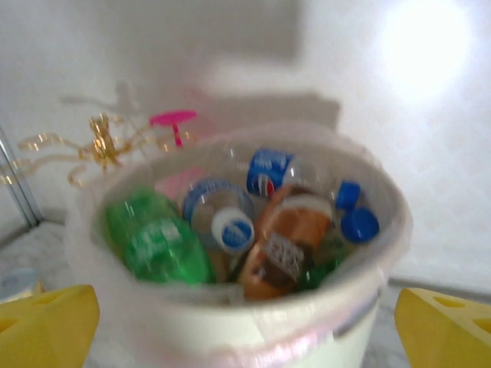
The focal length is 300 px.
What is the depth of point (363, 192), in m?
0.294
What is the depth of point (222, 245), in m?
0.238
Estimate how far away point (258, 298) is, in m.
0.223
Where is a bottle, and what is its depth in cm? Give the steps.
Pixel: (294, 222)
Edge pixels: (256, 233), (311, 260)
Span in the image = √((311 − 256)² + (260 − 233)²) = 61 px
Physical span ≈ 5.0 cm
Depth = focal length × physical span / span in the image = 300 × 5.0 / 61 = 24.6 cm
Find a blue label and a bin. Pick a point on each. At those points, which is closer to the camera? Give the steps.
Blue label: pixel (270, 164), depth ≈ 31.7 cm
Bin: pixel (319, 327), depth ≈ 16.0 cm
Depths: 16.0 < 31.7
Closer to the camera: bin
